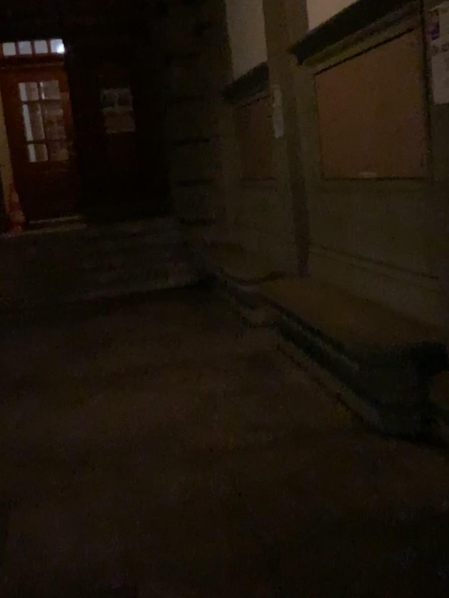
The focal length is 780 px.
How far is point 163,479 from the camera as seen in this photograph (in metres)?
3.71

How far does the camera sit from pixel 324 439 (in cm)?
398

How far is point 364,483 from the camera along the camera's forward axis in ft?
11.2

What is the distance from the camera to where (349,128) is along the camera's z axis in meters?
4.82

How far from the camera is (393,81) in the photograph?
4286 millimetres

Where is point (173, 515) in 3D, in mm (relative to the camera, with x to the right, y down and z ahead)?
(-208, 899, 3321)

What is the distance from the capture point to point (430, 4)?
331cm

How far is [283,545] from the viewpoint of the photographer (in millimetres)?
2976

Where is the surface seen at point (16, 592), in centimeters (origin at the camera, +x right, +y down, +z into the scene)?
(-74, 105, 289)

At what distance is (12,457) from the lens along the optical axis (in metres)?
4.28

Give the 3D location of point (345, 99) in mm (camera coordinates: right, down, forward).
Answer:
(757, -1243, 4783)

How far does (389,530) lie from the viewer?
2982mm
